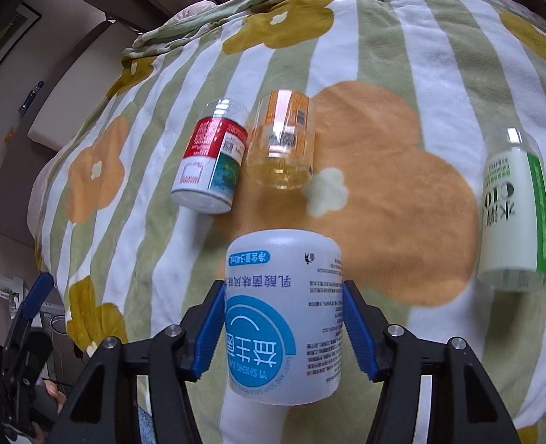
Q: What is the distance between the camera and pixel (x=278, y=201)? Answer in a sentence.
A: The distance from the camera to pixel (x=278, y=201) is 21.3 cm.
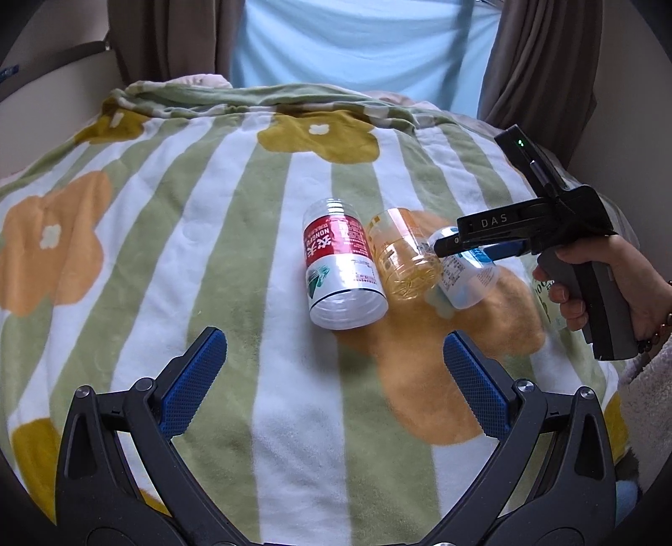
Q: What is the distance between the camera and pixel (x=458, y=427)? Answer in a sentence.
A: The distance from the camera to pixel (x=458, y=427) is 17.7 cm.
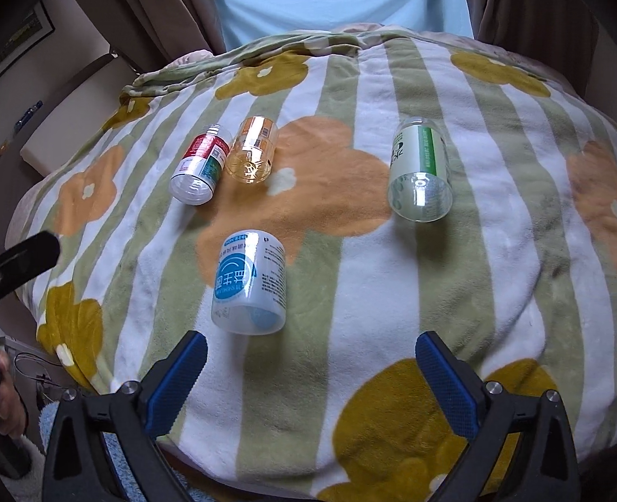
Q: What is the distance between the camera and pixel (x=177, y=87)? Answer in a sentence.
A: The distance from the camera to pixel (x=177, y=87) is 60.8 cm.
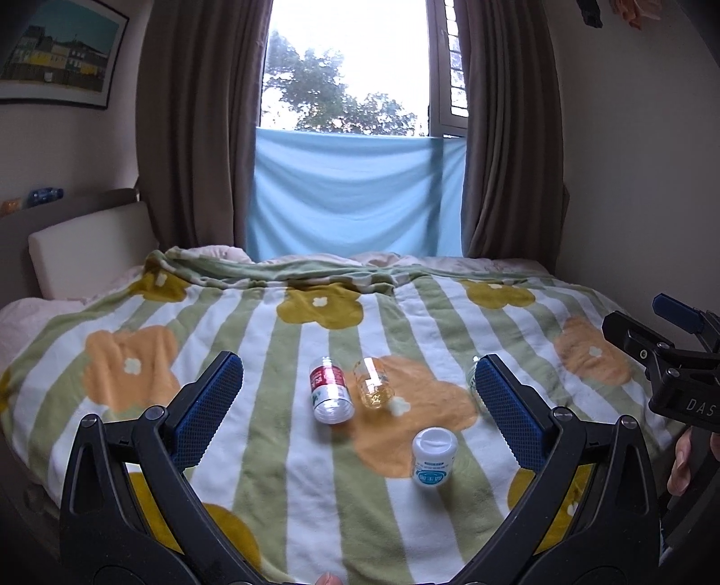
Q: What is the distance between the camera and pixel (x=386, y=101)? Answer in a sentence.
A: The distance from the camera to pixel (x=386, y=101) is 127.9 cm.
